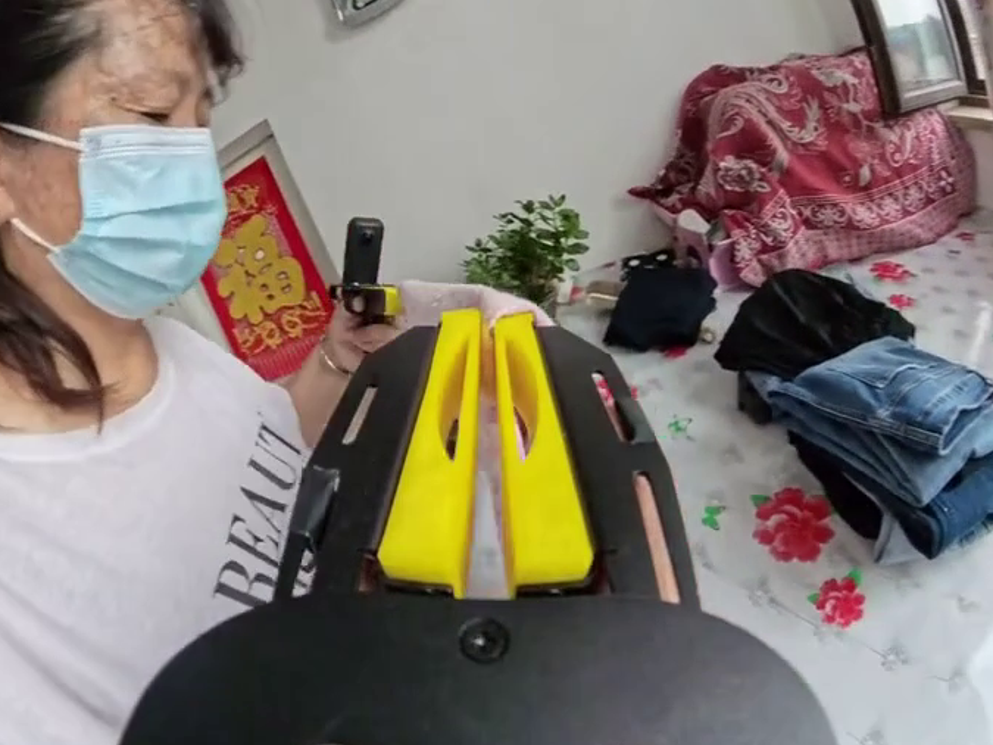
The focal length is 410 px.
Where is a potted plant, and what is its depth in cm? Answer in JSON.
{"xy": [533, 245], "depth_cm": 122.9}
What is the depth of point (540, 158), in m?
1.48
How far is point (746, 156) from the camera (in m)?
1.07
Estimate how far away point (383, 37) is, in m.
1.33
